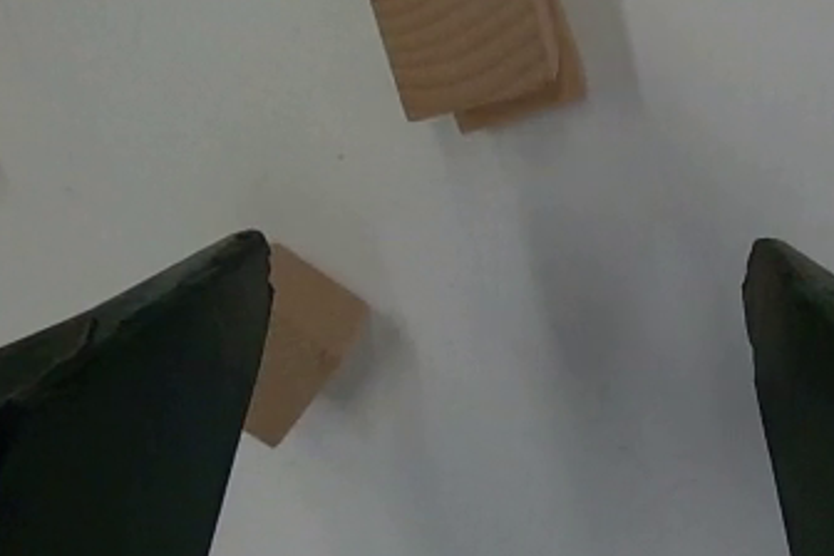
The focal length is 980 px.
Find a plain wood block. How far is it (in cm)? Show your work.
Location: (465, 23)
Endpoints: (387, 51), (550, 5)
Span in the image = √((550 - 387)² + (51 - 5)²) = 169 px
Physical span ≈ 3.2 cm
Depth = focal length · physical span / span in the image = 980 · 3.2 / 169 = 18.6 cm
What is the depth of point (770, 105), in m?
0.229
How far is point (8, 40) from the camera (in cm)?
23.6
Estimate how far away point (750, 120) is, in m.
0.230
